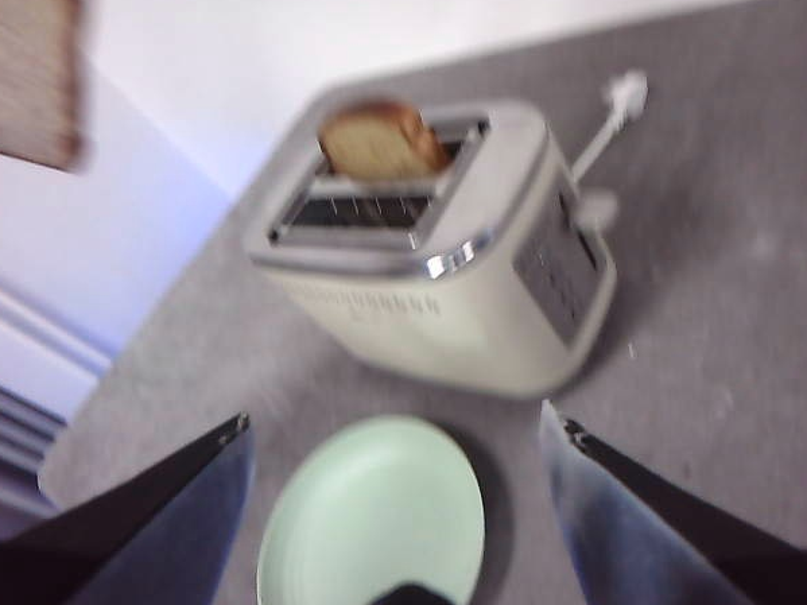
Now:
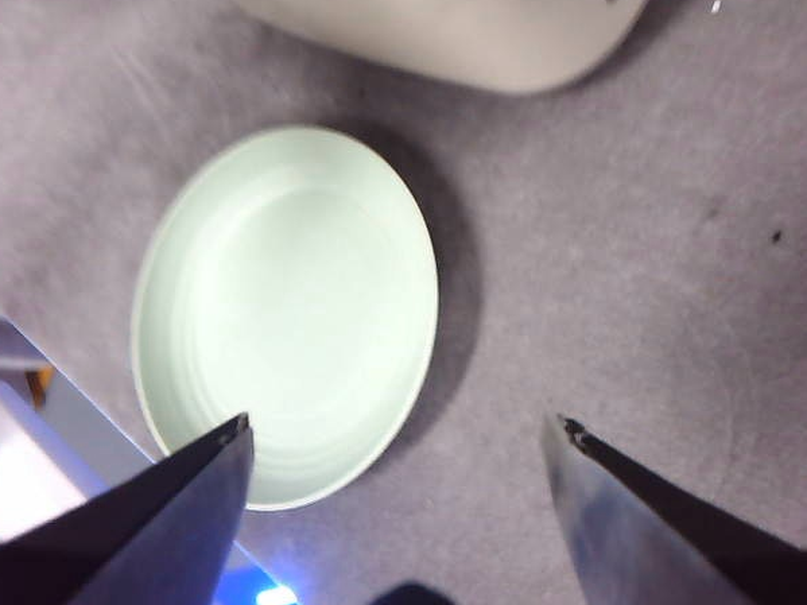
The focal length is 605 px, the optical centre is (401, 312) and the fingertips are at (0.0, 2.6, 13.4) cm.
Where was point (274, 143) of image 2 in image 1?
[369, 427]
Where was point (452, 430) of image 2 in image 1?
out of view
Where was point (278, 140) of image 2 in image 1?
[372, 425]
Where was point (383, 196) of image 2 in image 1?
[443, 457]
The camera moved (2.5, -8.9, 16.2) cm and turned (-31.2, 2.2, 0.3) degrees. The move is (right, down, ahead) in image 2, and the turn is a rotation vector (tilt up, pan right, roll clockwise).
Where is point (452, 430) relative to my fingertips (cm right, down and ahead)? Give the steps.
Match in image 1: out of view, so can't triangulate
Depth ≈ 28.3 cm
Right of the camera = (x - centre x) · depth / focal length = (452 - 401) · 28.3 / 605 = 2.4 cm
Down from the camera = (y - centre y) · depth / focal length = (430 - 312) · 28.3 / 605 = 5.5 cm
Offset = (right, down, depth) - fingertips = (2.4, 5.5, 28.3) - (0.0, 2.6, 13.4) = (2.4, 2.9, 14.9) cm
Would the fingertips close on that exact spot? no
